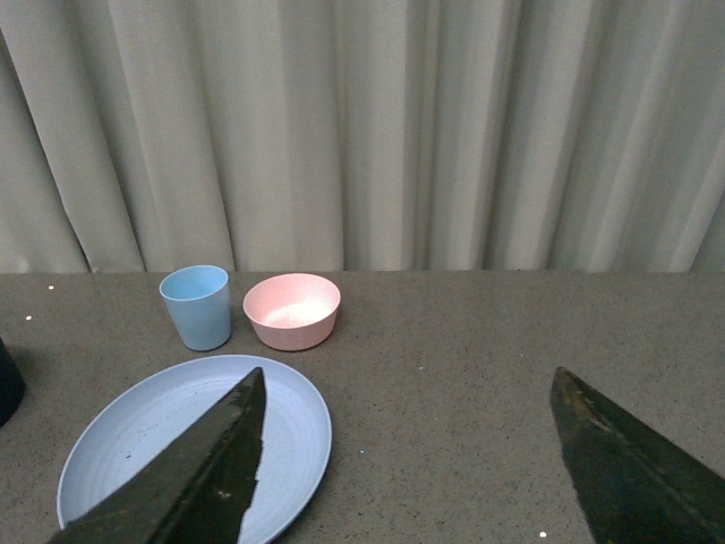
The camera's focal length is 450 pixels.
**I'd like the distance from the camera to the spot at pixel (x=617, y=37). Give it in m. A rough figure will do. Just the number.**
0.57

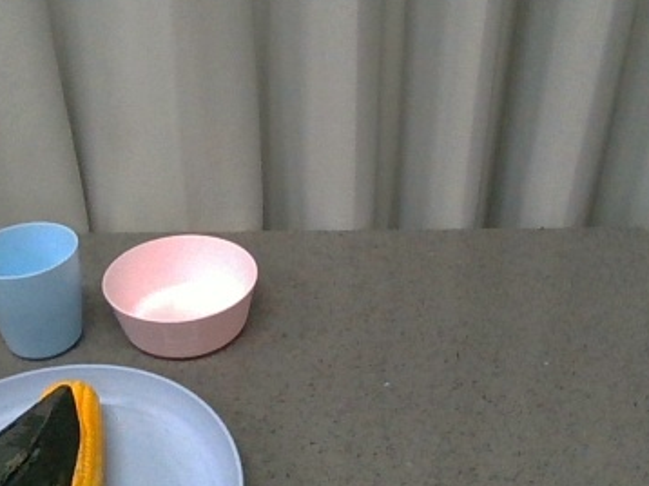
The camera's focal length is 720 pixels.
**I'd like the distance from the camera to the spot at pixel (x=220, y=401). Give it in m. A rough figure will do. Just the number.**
0.50

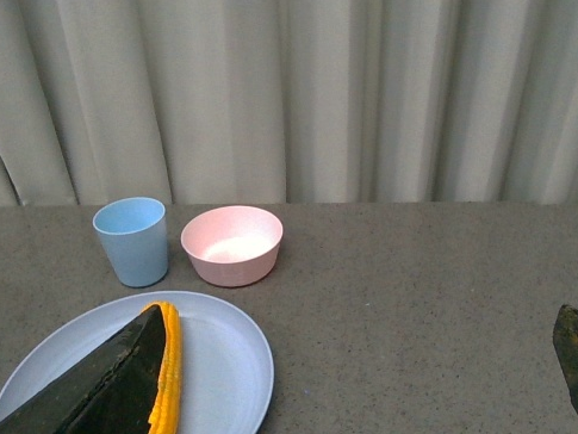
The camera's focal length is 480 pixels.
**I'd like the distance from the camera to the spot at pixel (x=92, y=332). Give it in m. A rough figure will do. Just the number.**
0.46

